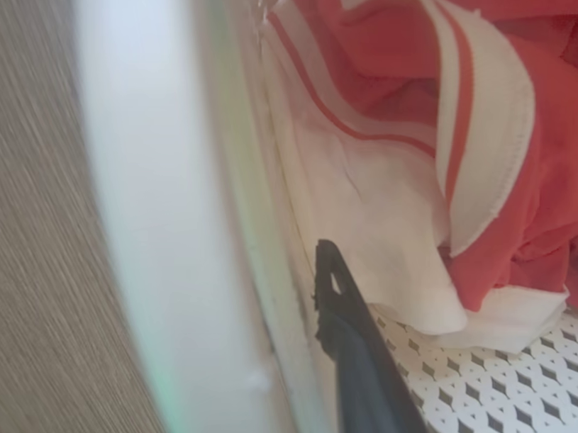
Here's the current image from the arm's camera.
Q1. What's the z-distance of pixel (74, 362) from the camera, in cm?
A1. Approx. 24.2 centimetres.

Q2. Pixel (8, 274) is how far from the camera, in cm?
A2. Approx. 21.9 centimetres.

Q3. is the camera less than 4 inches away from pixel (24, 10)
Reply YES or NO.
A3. NO.

